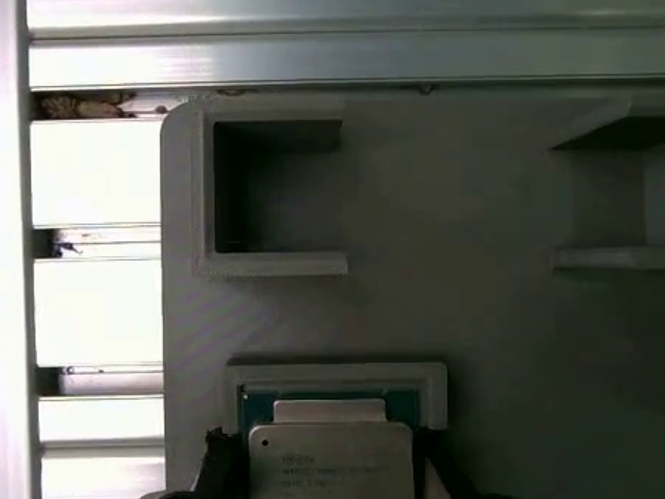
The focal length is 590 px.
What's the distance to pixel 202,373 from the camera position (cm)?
around 16 cm
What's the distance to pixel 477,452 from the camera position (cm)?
around 17 cm
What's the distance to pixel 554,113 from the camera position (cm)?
around 17 cm
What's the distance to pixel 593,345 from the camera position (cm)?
around 17 cm
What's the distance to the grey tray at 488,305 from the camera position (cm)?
around 17 cm
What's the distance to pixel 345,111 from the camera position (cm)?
around 16 cm
